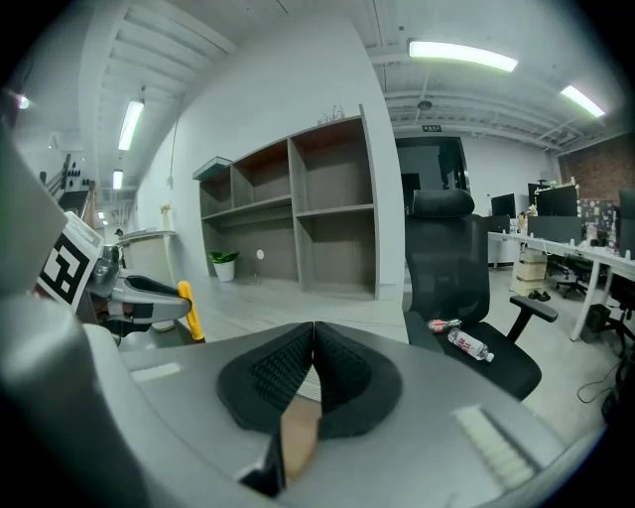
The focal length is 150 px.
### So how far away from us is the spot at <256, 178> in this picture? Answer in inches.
Its depth is about 26.8 in.

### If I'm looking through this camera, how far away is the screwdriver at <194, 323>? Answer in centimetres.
Roughly 17.4 cm from the viewpoint.

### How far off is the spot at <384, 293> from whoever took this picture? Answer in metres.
Approximately 0.451 m.

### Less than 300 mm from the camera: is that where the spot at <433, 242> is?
no

